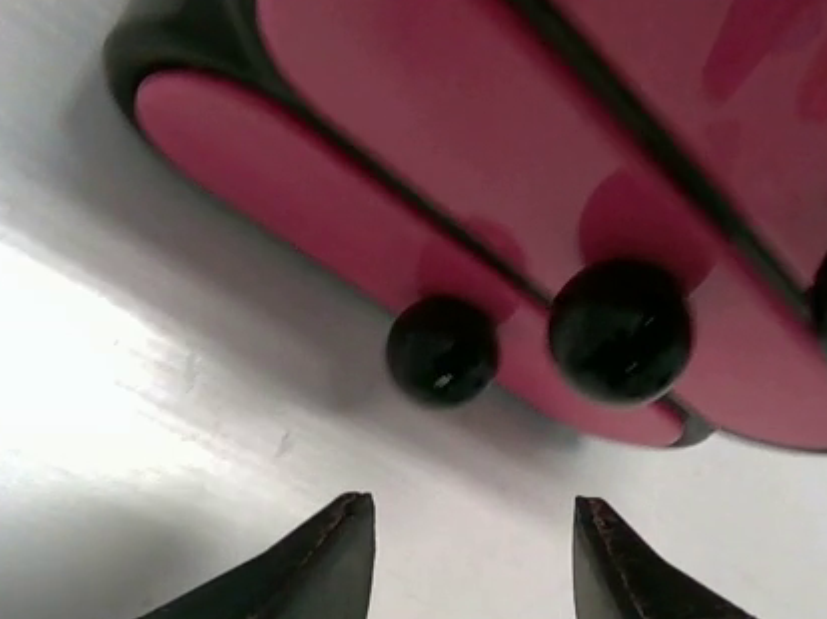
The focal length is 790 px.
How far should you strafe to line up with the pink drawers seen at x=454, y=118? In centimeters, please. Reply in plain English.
I need to move sideways to line up with the pink drawers seen at x=454, y=118, and the move is 0.3 cm left.

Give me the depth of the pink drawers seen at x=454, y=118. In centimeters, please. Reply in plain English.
In camera coordinates, the pink drawers seen at x=454, y=118 has a depth of 13.6 cm.

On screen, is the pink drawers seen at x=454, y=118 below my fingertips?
No.

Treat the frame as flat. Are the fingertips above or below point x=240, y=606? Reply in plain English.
In the frame, the fingertips are above point x=240, y=606.

